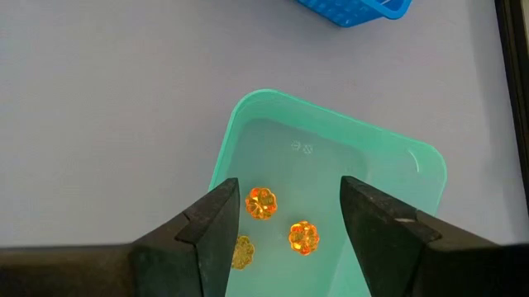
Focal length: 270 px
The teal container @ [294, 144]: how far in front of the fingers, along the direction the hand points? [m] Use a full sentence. The axial distance from the jaws to the teal container @ [294, 144] is 0.097 m.
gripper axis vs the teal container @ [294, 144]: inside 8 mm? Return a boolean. False
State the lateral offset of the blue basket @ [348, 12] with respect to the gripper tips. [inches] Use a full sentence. The left/right displacement of the blue basket @ [348, 12] relative to the tool tip is 1.8 in to the right.
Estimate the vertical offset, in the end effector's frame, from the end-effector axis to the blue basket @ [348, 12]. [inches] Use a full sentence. The up/down move of the end effector in its own frame that lines it up with the blue basket @ [348, 12] is 3.1 in up.
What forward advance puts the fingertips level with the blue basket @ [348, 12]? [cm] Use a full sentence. The forward offset of the blue basket @ [348, 12] from the gripper's fingertips along the tool axis is 10.2 cm.
